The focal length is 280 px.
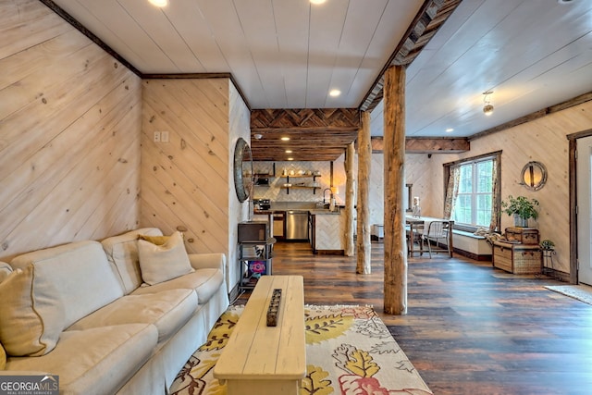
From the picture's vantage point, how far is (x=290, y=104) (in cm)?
454

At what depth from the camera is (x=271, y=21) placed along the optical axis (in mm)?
2363

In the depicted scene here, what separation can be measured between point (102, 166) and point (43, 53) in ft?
3.30

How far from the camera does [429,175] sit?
27.9 feet

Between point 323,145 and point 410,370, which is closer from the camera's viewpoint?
point 410,370

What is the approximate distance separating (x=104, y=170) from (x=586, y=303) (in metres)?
5.66

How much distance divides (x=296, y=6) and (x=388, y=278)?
2.75 m

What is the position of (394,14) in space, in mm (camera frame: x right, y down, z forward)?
(802, -1491, 2268)

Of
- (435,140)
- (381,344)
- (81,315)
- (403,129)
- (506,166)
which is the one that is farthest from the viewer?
(435,140)

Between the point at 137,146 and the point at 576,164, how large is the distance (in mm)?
6116

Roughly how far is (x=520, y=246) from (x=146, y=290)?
5.55 metres

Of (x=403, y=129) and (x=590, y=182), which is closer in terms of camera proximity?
(x=403, y=129)

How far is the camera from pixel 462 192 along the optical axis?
7.25 metres

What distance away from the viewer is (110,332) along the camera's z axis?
1.54 meters

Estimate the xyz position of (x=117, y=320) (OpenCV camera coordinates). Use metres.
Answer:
(-1.13, 0.77, 1.75)

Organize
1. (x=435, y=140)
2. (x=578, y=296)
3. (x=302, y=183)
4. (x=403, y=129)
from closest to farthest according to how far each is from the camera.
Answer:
(x=403, y=129) < (x=578, y=296) < (x=435, y=140) < (x=302, y=183)

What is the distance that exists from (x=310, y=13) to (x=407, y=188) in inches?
279

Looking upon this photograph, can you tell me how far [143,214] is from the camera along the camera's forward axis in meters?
3.38

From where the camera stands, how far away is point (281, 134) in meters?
5.38

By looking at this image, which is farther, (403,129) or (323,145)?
(323,145)

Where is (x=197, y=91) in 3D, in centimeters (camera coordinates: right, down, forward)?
(-120, -129, 339)

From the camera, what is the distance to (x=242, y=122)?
420cm

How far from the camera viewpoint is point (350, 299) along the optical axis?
3549 millimetres
